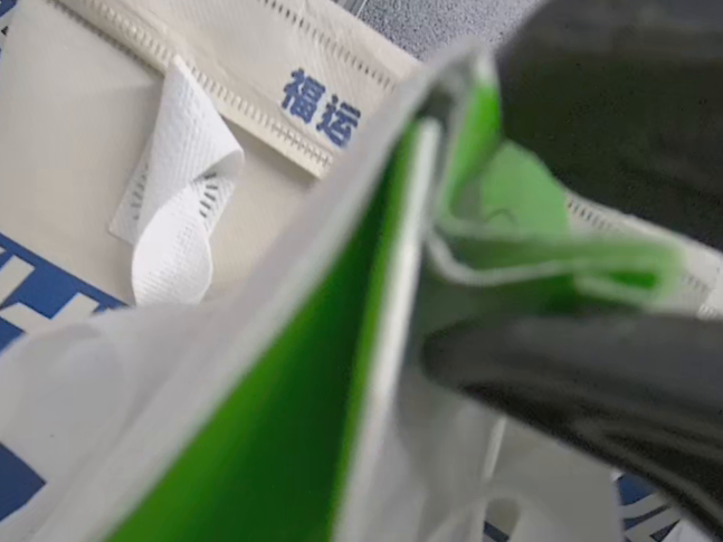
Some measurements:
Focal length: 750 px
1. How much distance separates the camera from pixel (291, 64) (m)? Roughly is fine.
0.20 m.
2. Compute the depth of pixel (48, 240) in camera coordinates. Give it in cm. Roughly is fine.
19 cm.
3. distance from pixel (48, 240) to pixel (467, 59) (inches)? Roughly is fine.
6 in.
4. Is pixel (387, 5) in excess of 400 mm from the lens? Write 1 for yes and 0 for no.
1
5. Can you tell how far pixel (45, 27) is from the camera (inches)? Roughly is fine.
7 in.
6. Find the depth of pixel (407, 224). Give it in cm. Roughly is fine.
8 cm.
